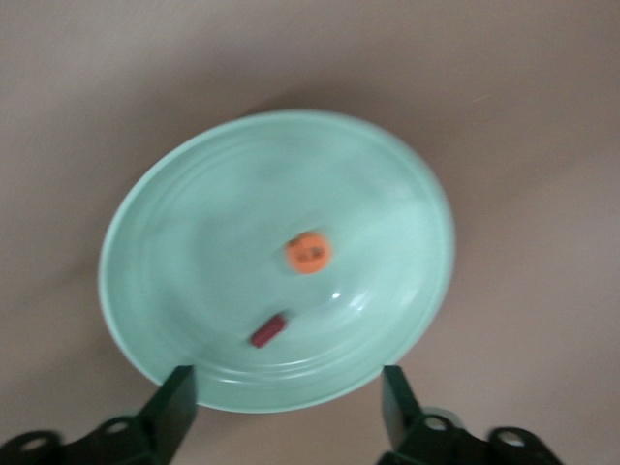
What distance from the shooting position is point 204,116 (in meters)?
0.186

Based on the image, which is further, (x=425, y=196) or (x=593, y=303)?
(x=593, y=303)

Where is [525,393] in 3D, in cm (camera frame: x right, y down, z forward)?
(20.4, 15.1, 35.8)

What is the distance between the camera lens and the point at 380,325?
25.6 cm

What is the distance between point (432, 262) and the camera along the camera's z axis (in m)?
0.235

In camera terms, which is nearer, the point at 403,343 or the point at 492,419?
the point at 403,343

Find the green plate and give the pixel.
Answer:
[194,243]

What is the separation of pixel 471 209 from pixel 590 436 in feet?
1.200

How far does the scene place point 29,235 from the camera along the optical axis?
0.626ft

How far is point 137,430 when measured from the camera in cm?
10.7

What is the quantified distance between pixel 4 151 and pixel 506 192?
0.931ft

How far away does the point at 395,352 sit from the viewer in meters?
0.255

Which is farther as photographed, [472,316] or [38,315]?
[472,316]

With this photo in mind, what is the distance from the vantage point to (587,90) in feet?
0.759

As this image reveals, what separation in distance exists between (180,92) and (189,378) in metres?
0.130

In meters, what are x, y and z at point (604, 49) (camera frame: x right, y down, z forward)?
(0.174, -0.111, 0.222)

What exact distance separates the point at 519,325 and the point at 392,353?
0.132 m

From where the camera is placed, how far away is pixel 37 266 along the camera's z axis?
0.651 ft
